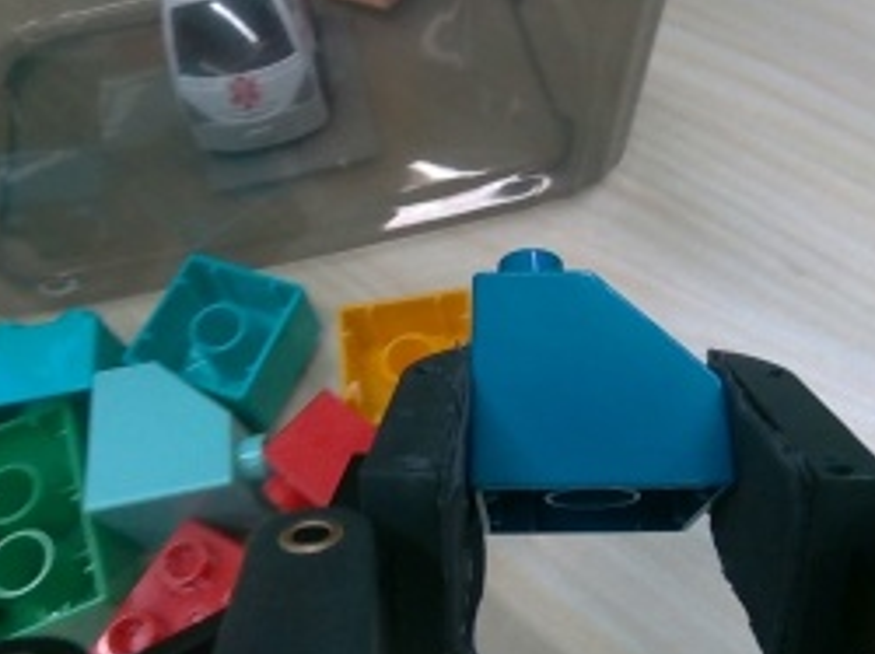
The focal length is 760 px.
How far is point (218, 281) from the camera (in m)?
0.19
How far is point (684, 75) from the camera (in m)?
0.25
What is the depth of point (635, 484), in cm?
8.9
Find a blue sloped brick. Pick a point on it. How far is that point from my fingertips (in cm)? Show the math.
Where the fingertips would meet: at (587, 404), depth ≈ 11.2 cm
Blue sloped brick: at (582, 407), depth ≈ 9.3 cm
Ahead = object depth - fingertip depth = 9.3 - 11.2 = -1.9 cm
Right of the fingertips ≈ -0.2 cm
Down from the fingertips ≈ -0.1 cm
Straight-line distance = √(ahead² + right² + down²) = √((-1.9)² + (-0.2)² + (-0.1)²) = 1.9 cm
